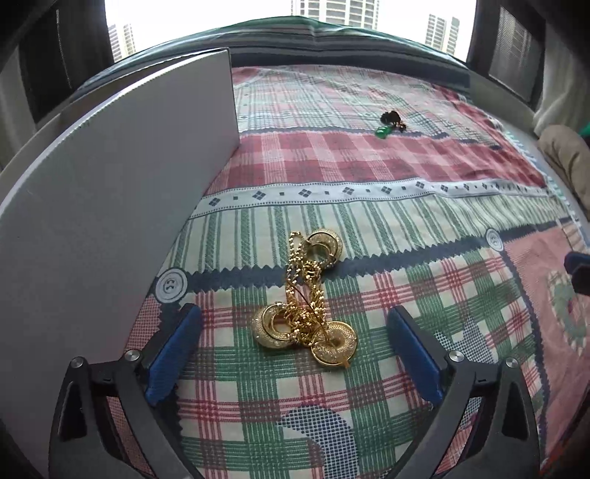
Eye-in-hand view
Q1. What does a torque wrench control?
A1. How tightly a fastener is turned

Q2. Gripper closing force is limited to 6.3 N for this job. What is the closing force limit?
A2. The closing force is limited to 6.3 N.

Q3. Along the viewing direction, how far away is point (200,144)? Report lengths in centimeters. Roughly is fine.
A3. 14

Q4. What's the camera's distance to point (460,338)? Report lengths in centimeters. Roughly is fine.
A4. 10

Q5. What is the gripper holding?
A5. Nothing

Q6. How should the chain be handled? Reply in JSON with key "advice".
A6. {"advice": "Grip it gently and lift slowly so the thin links don't snag on the fabric or tangle further."}

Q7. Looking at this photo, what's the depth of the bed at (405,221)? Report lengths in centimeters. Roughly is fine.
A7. 14

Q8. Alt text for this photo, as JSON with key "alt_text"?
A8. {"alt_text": "Gripper jaws open around a small pile of gold jewelry on a patchwork plaid quilt, with a white panel at left and tall buildings outside the window"}

